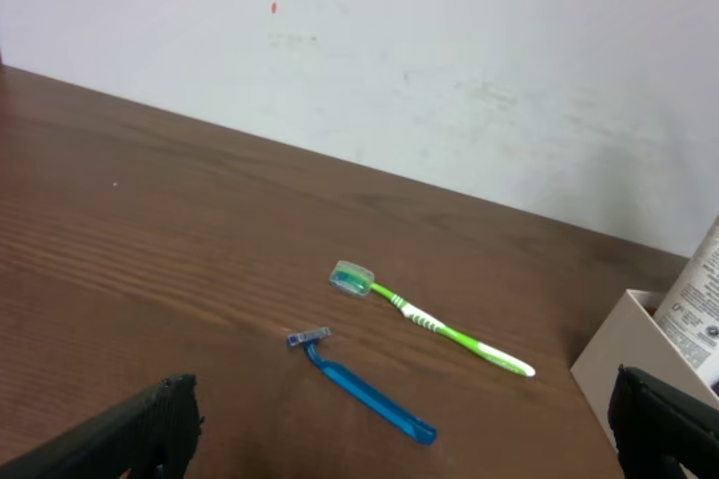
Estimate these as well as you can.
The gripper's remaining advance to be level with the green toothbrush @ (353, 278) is 9.9 in.
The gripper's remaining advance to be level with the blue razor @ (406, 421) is 5.0 in.
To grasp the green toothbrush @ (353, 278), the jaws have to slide left.
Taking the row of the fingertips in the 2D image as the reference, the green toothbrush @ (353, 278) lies above it.
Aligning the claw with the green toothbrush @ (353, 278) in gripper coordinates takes 1.4 in to the left and 4.8 in down.
